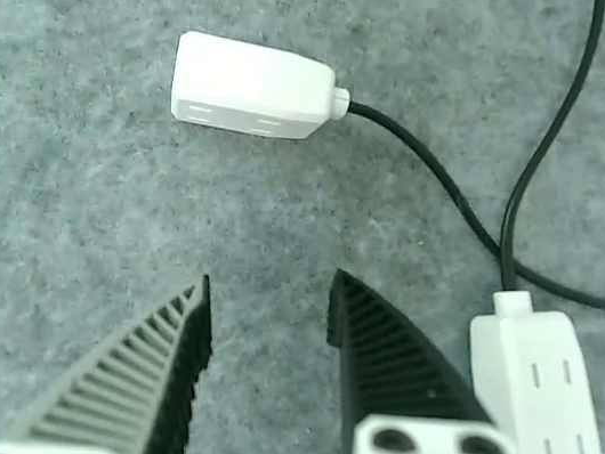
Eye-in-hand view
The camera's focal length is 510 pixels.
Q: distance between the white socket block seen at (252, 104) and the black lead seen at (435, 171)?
Approx. 7.4 centimetres.
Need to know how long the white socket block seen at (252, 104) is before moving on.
Approx. 5.7 centimetres.
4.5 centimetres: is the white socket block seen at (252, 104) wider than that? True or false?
False.
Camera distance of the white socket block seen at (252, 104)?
Approx. 15.6 centimetres.
